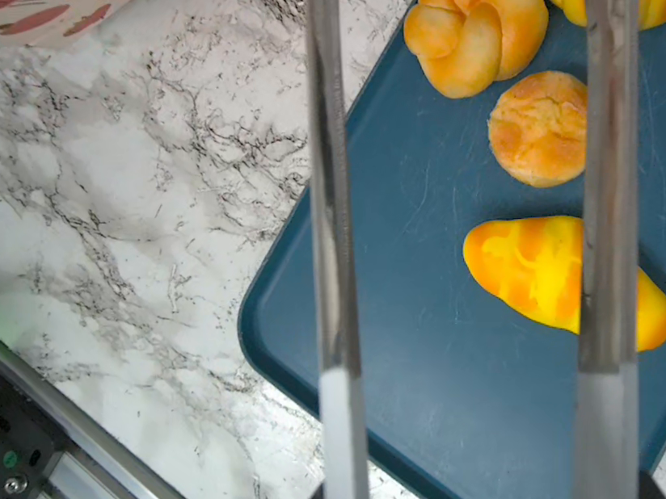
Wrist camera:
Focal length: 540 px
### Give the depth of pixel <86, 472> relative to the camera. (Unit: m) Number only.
0.446

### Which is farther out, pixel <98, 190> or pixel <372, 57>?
pixel <98, 190>

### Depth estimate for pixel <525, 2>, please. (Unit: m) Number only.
0.309

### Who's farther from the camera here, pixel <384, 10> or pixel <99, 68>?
pixel <99, 68>

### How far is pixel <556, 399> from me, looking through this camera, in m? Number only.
0.318

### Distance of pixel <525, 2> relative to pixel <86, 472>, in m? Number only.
0.419

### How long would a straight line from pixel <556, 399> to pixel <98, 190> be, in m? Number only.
0.361

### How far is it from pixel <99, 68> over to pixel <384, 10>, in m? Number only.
0.230

